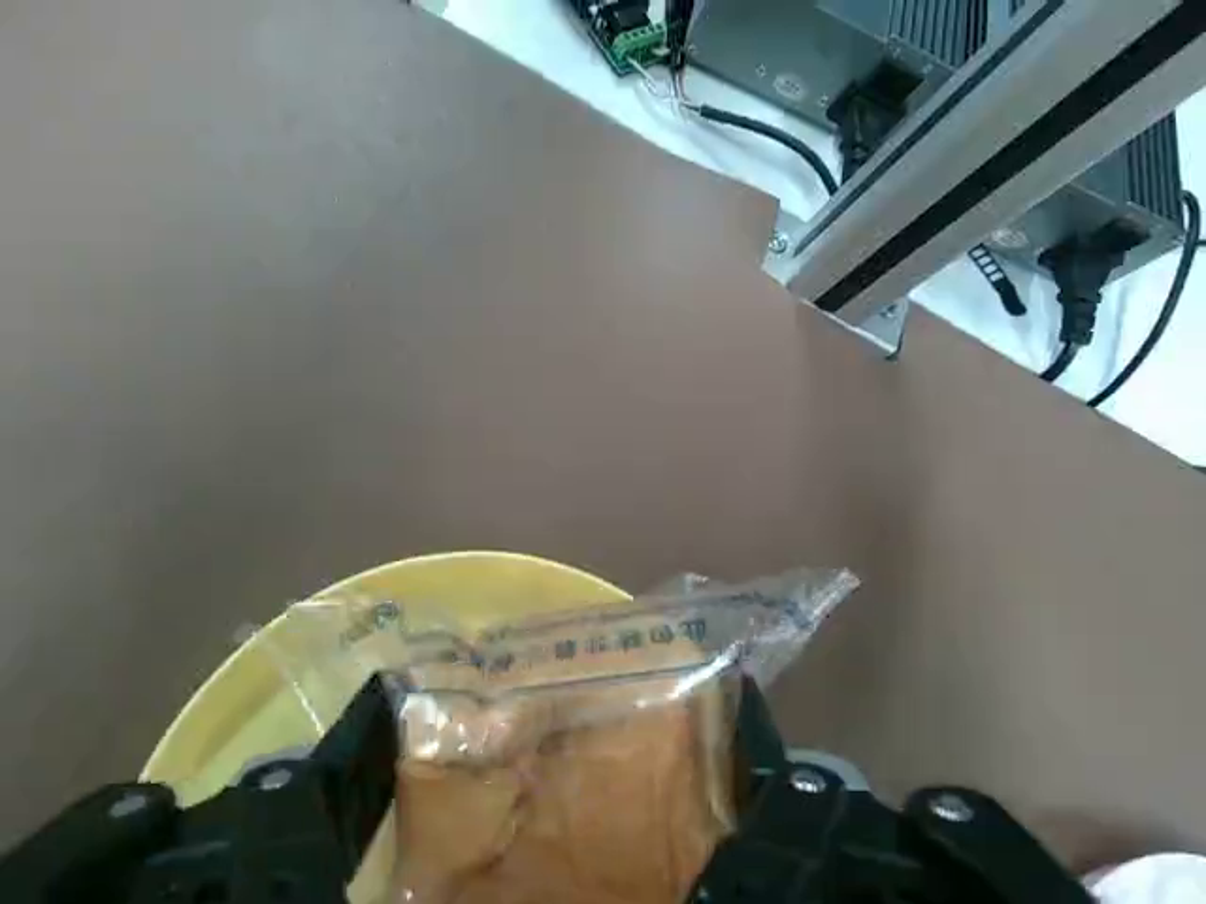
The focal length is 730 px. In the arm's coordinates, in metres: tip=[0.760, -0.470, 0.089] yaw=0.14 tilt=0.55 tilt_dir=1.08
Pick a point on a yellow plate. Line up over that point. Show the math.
Yellow plate: at (247, 697)
Going straight down, the gripper lands at: (567, 699)
Gap right in the image ≈ -0.072 m
Gap up in the image ≈ 0.000 m
Image right, in the arm's axes = (cos(yaw), sin(yaw)) = (cos(0.14), sin(0.14)) = (0.990, 0.140)
Image up, in the arm's axes = (-sin(yaw), cos(yaw)) = (-0.140, 0.990)
Move = gap right · image right + gap up · image up = -0.072 · (0.990, 0.140) + 0.000 · (-0.140, 0.990) = (-0.071, -0.010) m
Target = tip + move = (0.760, -0.470) + (-0.071, -0.010) = (0.689, -0.480) m
Distance to move = √((-0.071)² + (-0.010)²) = 0.072 m
Lined up before moving (within 0.02 m)? 0.072 ≥ 0.02, so no
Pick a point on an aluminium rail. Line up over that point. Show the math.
Aluminium rail: at (980, 170)
Going straight down, the gripper lands at: (567, 699)
Gap right in the image ≈ 0.131 m
Gap up in the image ≈ 0.163 m
Image right, in the arm's axes = (cos(yaw), sin(yaw)) = (cos(0.14), sin(0.14)) = (0.990, 0.140)
Image up, in the arm's axes = (-sin(yaw), cos(yaw)) = (-0.140, 0.990)
Move = gap right · image right + gap up · image up = 0.131 · (0.990, 0.140) + 0.163 · (-0.140, 0.990) = (0.107, 0.180) m
Target = tip + move = (0.760, -0.470) + (0.107, 0.180) = (0.867, -0.290) m
Distance to move = √(0.107² + 0.180²) = 0.209 m
Lined up before moving (within 0.02 m)? 0.209 ≥ 0.02, so no
